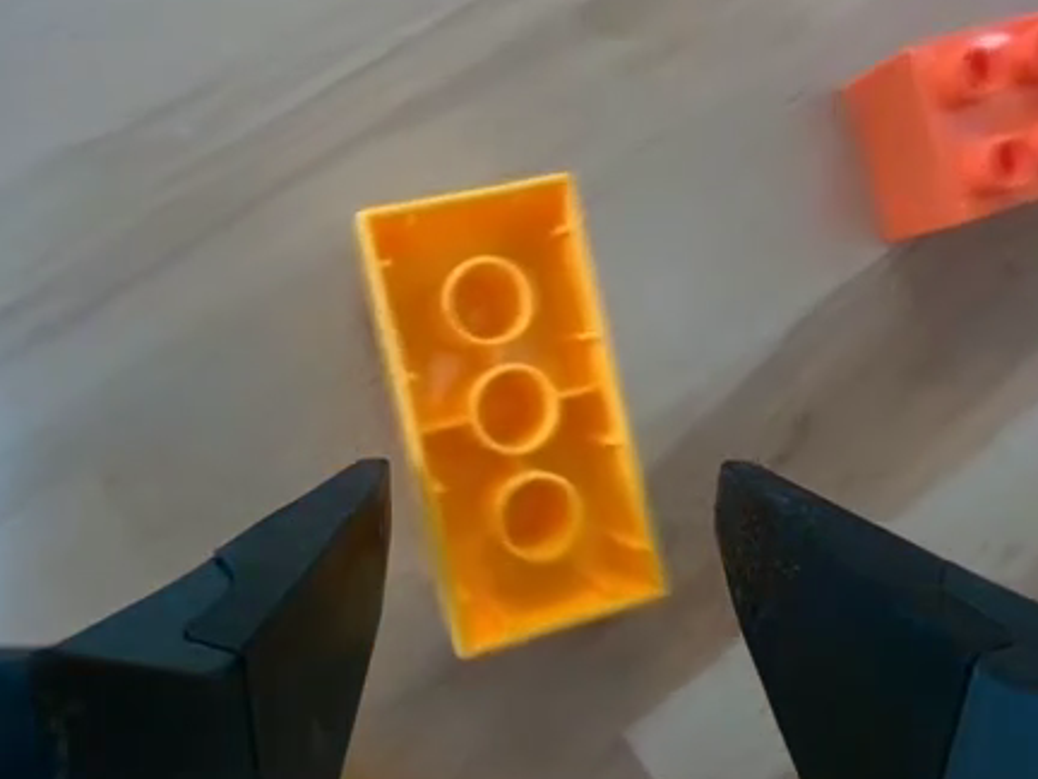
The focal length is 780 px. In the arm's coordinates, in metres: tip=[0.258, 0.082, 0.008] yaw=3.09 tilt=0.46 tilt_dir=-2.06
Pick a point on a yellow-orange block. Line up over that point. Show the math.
Yellow-orange block: at (512, 417)
Where the gripper would land: (558, 497)
Error right in the image ≈ -0.006 m
Error up in the image ≈ 0.012 m
Image right, in the arm's axes = (cos(yaw), sin(yaw)) = (cos(3.09), sin(3.09)) = (-0.999, 0.052)
Image up, in the arm's axes = (-sin(yaw), cos(yaw)) = (-0.052, -0.999)
Move = error right × image right + error up × image up = -0.006 × (-0.999, 0.052) + 0.012 × (-0.052, -0.999) = (0.005, -0.012) m
Target = tip + move = (0.258, 0.082) + (0.005, -0.012) = (0.263, 0.070) m
Distance to move = √(0.005² + (-0.012)²) = 0.013 m
Lined up to begin with (within 0.02 m)? 0.013 < 0.02, so yes
